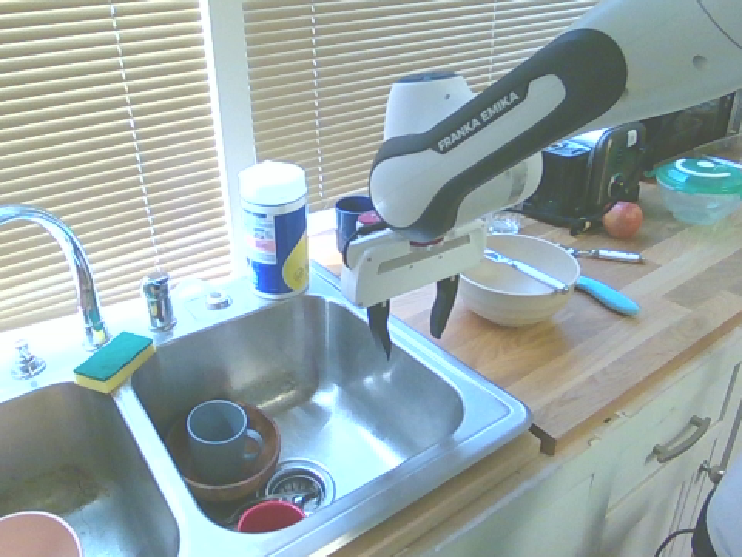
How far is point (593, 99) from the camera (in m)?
0.413
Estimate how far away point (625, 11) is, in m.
0.407
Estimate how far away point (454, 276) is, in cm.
77.6
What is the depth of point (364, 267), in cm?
68.5
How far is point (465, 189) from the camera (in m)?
0.503
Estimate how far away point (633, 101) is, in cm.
41.3
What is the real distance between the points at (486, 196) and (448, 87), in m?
0.130
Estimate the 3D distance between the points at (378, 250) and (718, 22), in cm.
38.7
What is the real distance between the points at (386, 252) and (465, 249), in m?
0.124
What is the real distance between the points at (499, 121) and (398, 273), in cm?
29.0
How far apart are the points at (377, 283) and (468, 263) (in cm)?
14.0
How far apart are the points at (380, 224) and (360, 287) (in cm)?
7.5
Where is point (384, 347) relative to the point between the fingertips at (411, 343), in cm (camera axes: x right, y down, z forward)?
-4.0, -0.3, -3.8
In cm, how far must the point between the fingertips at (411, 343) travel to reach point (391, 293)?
11.3
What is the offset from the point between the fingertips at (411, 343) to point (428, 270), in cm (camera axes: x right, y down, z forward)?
0.9, -10.0, -6.0
